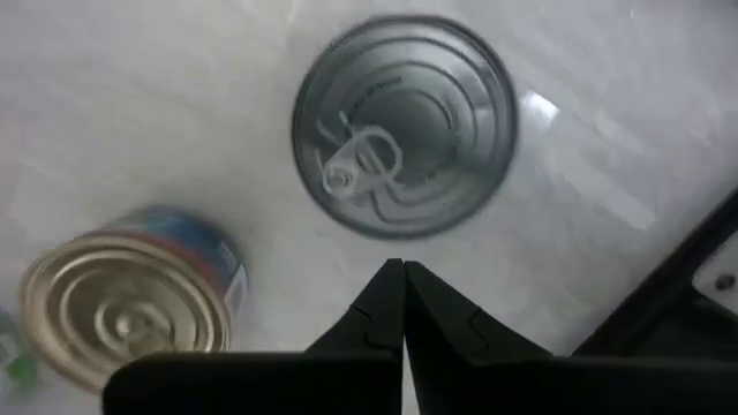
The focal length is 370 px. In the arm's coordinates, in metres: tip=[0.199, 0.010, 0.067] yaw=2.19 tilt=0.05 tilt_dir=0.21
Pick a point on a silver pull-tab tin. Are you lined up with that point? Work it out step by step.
Silver pull-tab tin: at (404, 125)
Where the gripper would land: (395, 186)
Error right in the image ≈ 0.002 m
Error up in the image ≈ 0.029 m
Image right, in the arm's axes = (cos(yaw), sin(yaw)) = (cos(2.19), sin(2.19)) = (-0.580, 0.814)
Image up, in the arm's axes = (-sin(yaw), cos(yaw)) = (-0.814, -0.580)
Move = error right * image right + error up * image up = 0.002 * (-0.580, 0.814) + 0.029 * (-0.814, -0.580) = (-0.025, -0.015) m
New position = tip + move = (0.199, 0.010) + (-0.025, -0.015) = (0.174, -0.005) m
Length of the move = sqrt((-0.025)^2 + (-0.015)^2) = 0.029 m
Lined up (within 0.02 m)? 0.029 >= 0.02, so no
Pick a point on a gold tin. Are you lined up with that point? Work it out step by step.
Gold tin: at (128, 310)
Where the gripper would land: (395, 186)
Error right in the image ≈ -0.114 m
Error up in the image ≈ -0.041 m
Image right, in the arm's axes = (cos(yaw), sin(yaw)) = (cos(2.19), sin(2.19)) = (-0.580, 0.814)
Image up, in the arm's axes = (-sin(yaw), cos(yaw)) = (-0.814, -0.580)
Move = error right * image right + error up * image up = -0.114 * (-0.580, 0.814) + (-0.041) * (-0.814, -0.580) = (0.099, -0.069) m
New position = tip + move = (0.199, 0.010) + (0.099, -0.069) = (0.298, -0.059) m
Length of the move = sqrt(0.099^2 + (-0.069)^2) = 0.121 m
Lined up (within 0.02 m)? 0.121 >= 0.02, so no
